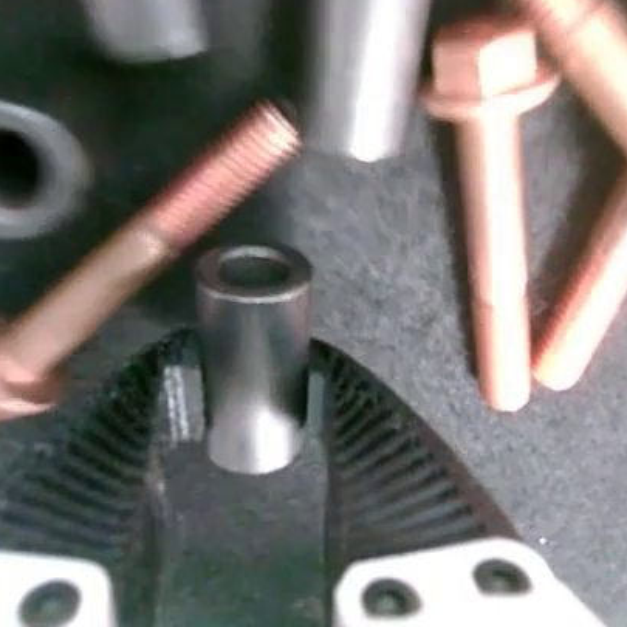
So how far away from us is the copper bolt in this picture? Reply in plain English.
It's 12.6cm away.
What width must the gripper clear to close on the grey metal sleeve? Reply in plain English.
Around 1.8cm across.
How far is the grey metal sleeve from where the picture was taken? Reply in plain English.
11.2cm or so.
Guess the length of the grey metal sleeve. Reply in plain English.
Maybe 4.0cm.
